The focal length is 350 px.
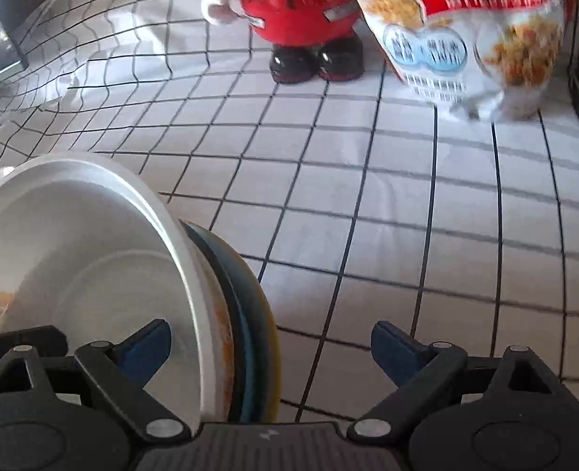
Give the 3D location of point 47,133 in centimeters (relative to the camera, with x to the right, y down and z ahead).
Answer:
(-33.5, -14.5, 39.5)

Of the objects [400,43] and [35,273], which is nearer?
[35,273]

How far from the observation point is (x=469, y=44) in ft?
0.622

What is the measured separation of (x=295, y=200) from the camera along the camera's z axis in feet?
0.796

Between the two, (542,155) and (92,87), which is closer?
(542,155)

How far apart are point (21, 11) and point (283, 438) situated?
0.639 meters

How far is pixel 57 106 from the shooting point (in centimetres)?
40.8

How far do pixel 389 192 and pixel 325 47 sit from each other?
151mm

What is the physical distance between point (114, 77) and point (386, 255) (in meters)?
0.387

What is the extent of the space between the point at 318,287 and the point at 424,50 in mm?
175

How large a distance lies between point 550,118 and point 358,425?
30.2cm

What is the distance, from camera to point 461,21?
0.591 ft

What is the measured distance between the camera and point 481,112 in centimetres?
23.2

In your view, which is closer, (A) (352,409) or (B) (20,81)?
(A) (352,409)

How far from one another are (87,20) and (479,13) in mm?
459

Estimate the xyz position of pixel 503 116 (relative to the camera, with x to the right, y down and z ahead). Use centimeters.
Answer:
(16.8, -9.3, 23.0)

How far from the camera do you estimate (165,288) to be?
0.469 ft

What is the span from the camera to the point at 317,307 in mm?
202

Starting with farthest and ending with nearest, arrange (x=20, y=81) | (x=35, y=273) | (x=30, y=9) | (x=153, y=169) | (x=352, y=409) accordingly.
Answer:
(x=20, y=81)
(x=30, y=9)
(x=153, y=169)
(x=352, y=409)
(x=35, y=273)

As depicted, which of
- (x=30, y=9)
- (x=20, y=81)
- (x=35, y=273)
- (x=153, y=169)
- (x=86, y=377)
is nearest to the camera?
(x=86, y=377)

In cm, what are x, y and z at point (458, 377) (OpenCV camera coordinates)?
(4.1, 3.4, 7.4)

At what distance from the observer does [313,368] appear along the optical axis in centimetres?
18.5

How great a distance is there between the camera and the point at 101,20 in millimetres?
351
